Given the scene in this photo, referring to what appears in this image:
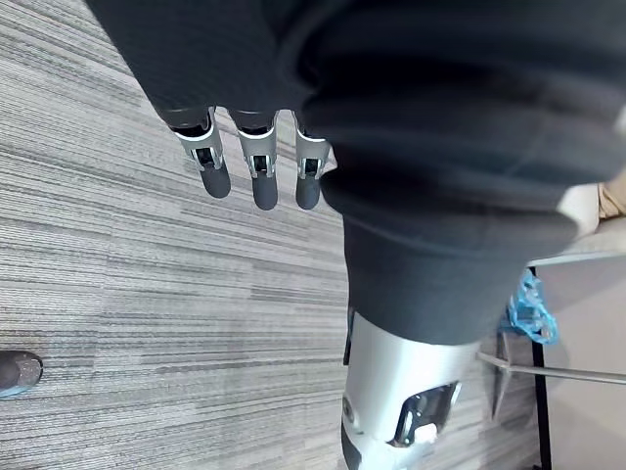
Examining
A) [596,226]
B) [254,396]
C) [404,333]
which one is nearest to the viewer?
[404,333]

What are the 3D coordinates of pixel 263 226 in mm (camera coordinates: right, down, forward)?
(-131, -41, 672)

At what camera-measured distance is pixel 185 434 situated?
537 mm

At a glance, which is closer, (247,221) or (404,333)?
(404,333)

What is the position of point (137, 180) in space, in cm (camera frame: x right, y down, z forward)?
(-32.6, -11.3, 52.6)

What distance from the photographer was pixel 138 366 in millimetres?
502

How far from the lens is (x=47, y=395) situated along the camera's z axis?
1.416ft

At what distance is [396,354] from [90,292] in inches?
22.04

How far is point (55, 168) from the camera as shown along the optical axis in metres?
0.46

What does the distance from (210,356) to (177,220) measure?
0.881 ft

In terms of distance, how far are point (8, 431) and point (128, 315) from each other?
8.09 inches

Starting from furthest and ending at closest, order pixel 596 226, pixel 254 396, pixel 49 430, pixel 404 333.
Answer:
pixel 596 226 → pixel 254 396 → pixel 49 430 → pixel 404 333

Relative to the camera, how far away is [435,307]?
0.209 ft

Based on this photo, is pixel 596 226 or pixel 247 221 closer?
pixel 247 221

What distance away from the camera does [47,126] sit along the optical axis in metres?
0.46

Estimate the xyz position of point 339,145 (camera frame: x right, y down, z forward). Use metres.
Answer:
(0.004, -0.021, 0.064)

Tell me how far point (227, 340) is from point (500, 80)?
0.63 m

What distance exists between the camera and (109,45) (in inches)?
20.47

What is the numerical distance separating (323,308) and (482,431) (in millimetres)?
949

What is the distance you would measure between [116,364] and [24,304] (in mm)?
157

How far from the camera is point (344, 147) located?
0.06 meters

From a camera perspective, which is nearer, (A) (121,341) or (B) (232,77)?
(B) (232,77)

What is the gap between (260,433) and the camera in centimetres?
62.0
